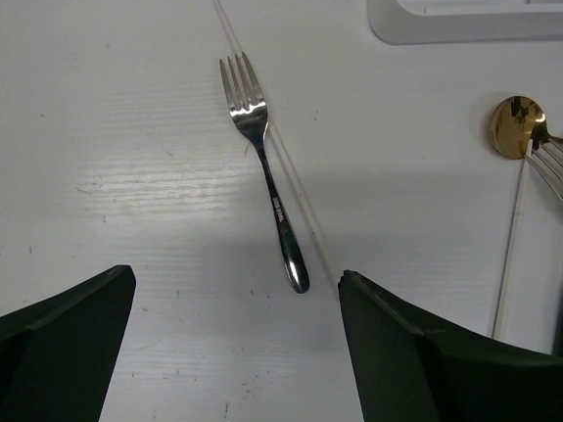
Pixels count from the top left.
The gold spoon at pixel (518, 119): left or right of the hand?
=> right
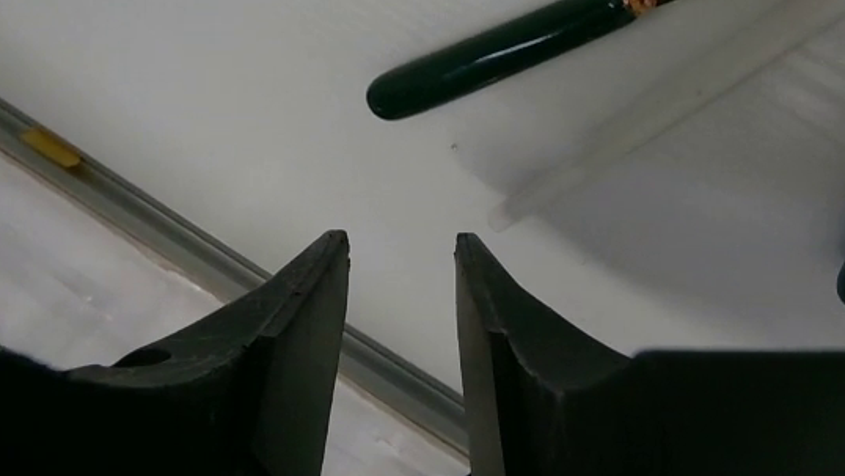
The handle at pixel (475, 63): left or right of the hand?
=> right
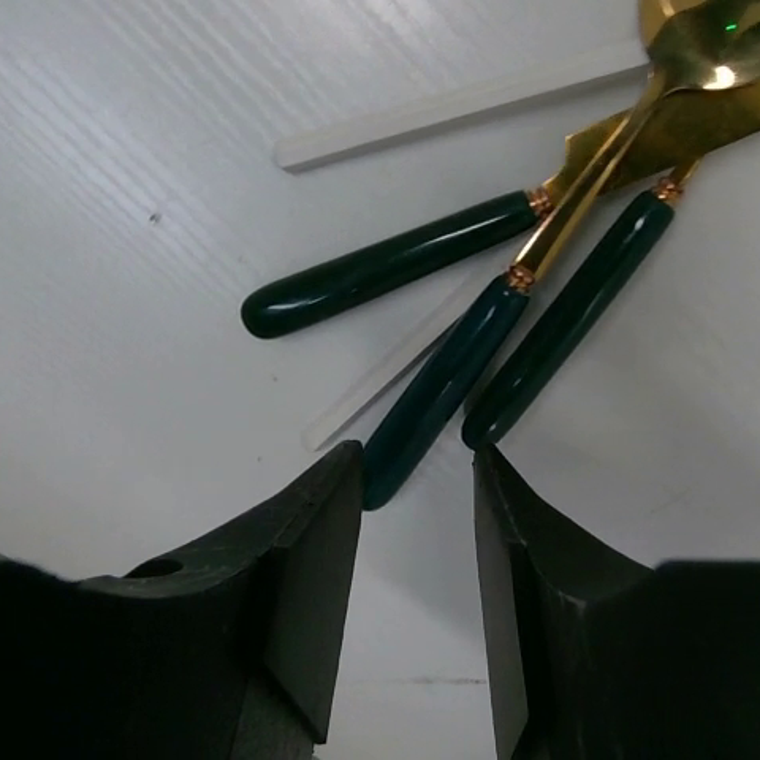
The gold spoon at pixel (708, 46): left or right of the hand?
=> right
